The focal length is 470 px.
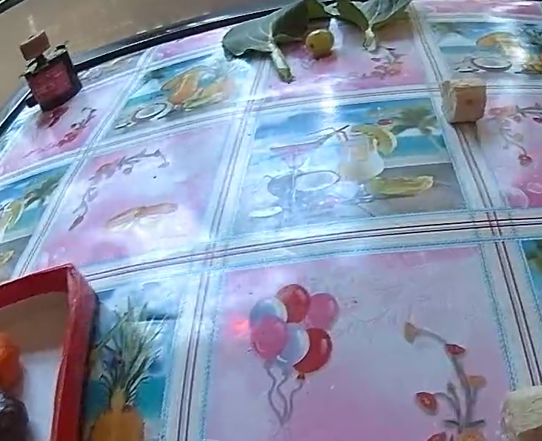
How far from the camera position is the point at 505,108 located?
0.29 m

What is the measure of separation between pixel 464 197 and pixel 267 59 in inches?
9.96

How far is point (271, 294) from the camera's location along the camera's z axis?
0.699 feet

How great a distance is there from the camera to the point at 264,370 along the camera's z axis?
7.29 inches

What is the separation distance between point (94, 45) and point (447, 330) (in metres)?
1.30

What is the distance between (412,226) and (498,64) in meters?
0.20

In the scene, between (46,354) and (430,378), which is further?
(46,354)

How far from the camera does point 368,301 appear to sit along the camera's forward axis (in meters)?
0.20

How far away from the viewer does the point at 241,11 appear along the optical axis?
0.53m

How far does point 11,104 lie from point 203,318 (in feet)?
1.70

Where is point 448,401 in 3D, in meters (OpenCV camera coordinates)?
(0.065, 0.066, 0.155)

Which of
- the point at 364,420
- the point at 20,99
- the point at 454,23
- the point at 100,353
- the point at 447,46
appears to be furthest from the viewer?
the point at 20,99

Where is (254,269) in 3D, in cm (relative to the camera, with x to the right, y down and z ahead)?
(-0.8, 2.3, 22.7)

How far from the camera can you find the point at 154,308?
0.743 feet

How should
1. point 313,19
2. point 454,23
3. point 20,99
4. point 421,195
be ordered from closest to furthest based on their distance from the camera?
point 421,195 < point 454,23 < point 313,19 < point 20,99

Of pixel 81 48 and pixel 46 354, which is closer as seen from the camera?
pixel 46 354

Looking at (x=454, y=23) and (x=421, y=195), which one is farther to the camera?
(x=454, y=23)

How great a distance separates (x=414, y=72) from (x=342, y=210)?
0.17 metres

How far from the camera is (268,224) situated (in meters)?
0.25

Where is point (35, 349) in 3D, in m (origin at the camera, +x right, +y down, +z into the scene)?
(-0.131, 0.061, 0.225)

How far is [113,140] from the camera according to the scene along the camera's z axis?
37.6cm

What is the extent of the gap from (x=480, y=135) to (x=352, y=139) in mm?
80

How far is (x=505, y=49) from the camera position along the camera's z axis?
353mm
